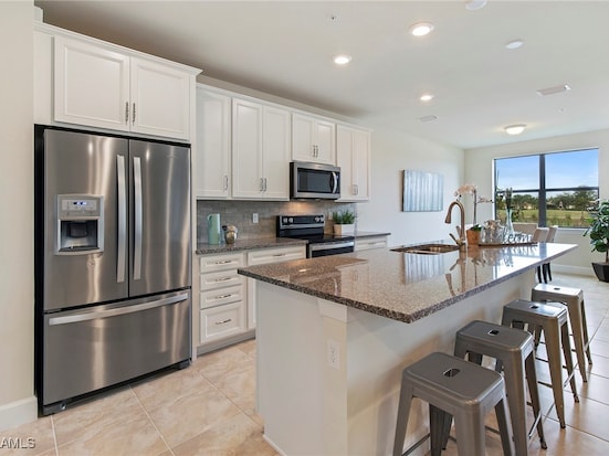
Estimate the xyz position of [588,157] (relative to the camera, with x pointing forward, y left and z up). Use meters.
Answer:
(6.05, -5.31, 1.32)

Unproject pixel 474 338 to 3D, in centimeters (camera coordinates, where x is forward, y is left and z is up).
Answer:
(166, -86, -56)

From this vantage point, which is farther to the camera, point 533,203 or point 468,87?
point 533,203

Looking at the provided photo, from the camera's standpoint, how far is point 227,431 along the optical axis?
1949 mm

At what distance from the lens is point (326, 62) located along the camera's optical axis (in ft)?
10.3

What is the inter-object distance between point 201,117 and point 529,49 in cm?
296

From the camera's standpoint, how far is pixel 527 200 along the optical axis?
6.81m

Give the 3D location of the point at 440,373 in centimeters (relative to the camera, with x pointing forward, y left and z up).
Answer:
(132, -55, -59)

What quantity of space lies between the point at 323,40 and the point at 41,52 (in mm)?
1945

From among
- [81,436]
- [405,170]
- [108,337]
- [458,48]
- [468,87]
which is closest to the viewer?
[81,436]

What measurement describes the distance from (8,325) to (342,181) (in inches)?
140

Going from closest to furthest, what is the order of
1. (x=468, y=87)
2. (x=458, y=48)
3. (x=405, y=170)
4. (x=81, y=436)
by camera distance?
(x=81, y=436) < (x=458, y=48) < (x=468, y=87) < (x=405, y=170)

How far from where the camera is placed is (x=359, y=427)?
4.63ft

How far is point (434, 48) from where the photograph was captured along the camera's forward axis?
2.80 meters

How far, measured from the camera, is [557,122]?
523 centimetres

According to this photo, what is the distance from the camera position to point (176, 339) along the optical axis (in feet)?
8.74

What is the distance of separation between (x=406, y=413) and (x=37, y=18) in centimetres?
311

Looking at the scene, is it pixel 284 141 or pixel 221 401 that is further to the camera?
pixel 284 141

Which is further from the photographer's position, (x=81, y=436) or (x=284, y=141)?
(x=284, y=141)

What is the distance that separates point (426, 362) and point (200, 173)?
2549 millimetres

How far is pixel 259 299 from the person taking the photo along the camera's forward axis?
187cm

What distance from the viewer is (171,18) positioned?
244 centimetres

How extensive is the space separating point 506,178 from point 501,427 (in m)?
7.02
